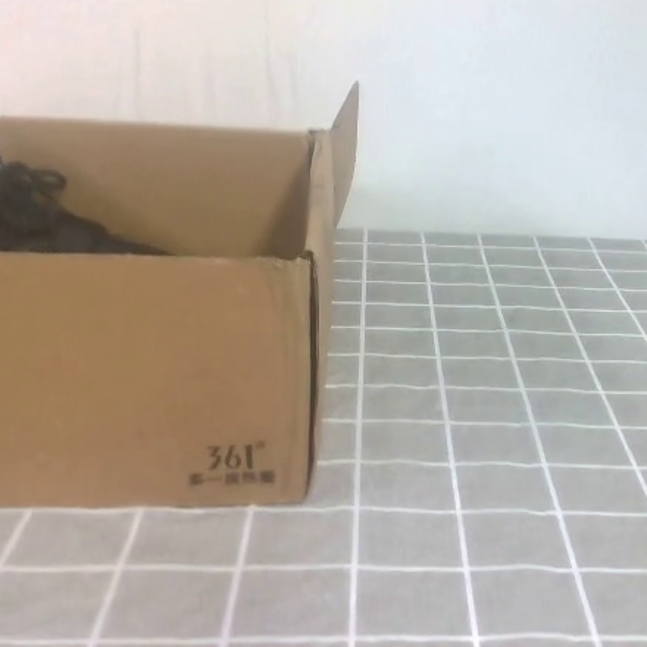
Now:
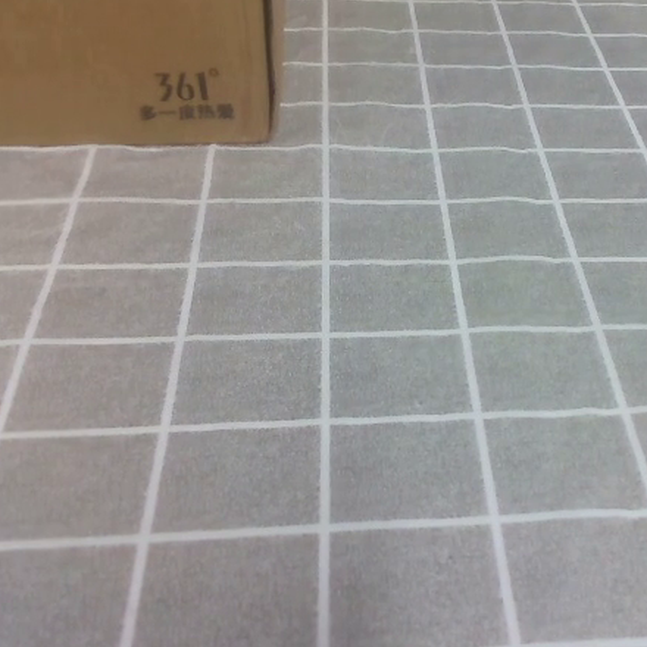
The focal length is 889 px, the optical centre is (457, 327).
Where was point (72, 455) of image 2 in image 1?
out of view
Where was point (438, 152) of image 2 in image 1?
[462, 513]
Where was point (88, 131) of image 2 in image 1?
[139, 496]
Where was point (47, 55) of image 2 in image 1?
[113, 433]
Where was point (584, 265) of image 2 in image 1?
[605, 644]
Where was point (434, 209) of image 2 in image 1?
[458, 578]
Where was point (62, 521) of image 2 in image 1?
out of view
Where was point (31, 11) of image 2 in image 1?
[105, 398]
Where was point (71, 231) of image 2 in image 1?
[112, 601]
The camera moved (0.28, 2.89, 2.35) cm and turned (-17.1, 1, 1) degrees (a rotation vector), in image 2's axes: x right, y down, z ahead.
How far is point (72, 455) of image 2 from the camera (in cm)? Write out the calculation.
Same point in image 1: out of view, so can't triangulate
Depth by eye: about 20.0 cm
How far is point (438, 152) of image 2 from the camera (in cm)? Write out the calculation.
Same point in image 1: (462, 513)
Lens distortion: small
Without the rotation = (462, 513) rotated by (17.1, -1, -1) degrees = (447, 245)
Shift in y = 245 - 152 = 93 px
Pixels from centre = 245 - 327 = -82 px
Depth = (focal length * move down - pixels from centre * move ahead) / shift = (889 * 2.89 - (-82) * 2.35) / 93 = (2569.21 - (-192.7)) / 93 = 2761.91 / 93 = 29.7 cm
